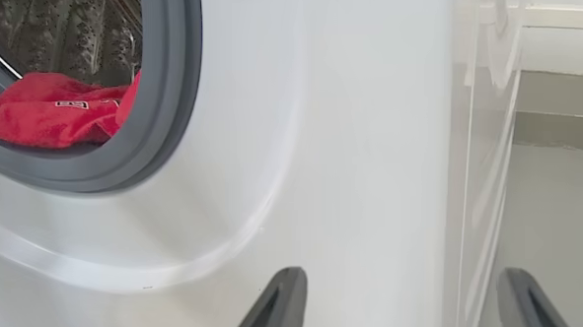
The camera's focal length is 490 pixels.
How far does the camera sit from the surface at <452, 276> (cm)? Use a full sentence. The surface at <452, 276> is at a depth of 25.0 cm.
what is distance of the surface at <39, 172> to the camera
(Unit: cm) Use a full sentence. The depth of the surface at <39, 172> is 38.2 cm.
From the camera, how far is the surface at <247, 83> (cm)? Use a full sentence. Along the camera's viewing axis, the surface at <247, 83> is 25.2 cm out.
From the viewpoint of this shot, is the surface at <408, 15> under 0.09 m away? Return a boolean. false
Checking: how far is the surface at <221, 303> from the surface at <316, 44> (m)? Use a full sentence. As the crow flies, the surface at <221, 303> to the surface at <316, 44> is 0.201 m.
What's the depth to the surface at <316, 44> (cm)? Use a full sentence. The surface at <316, 44> appears at a camera distance of 20.5 cm.
